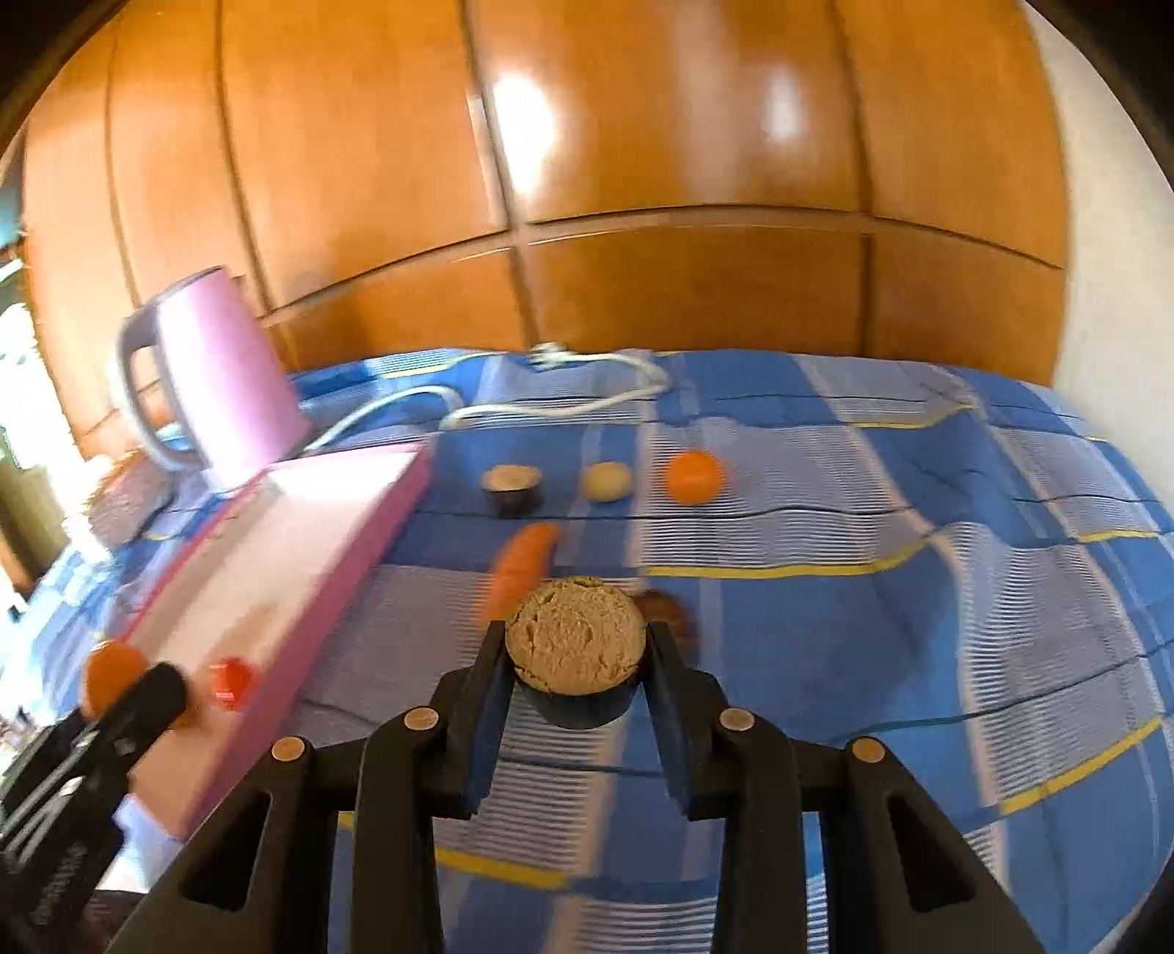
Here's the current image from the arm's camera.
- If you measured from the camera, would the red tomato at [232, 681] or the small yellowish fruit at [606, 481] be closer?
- the red tomato
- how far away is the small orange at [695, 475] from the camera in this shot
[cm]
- 25.9 cm
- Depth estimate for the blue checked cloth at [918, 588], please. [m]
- 0.180 m
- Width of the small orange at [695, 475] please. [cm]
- 3.8 cm
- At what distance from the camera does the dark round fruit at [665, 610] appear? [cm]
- 18.6 cm
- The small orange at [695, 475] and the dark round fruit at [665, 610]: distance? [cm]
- 10.2 cm
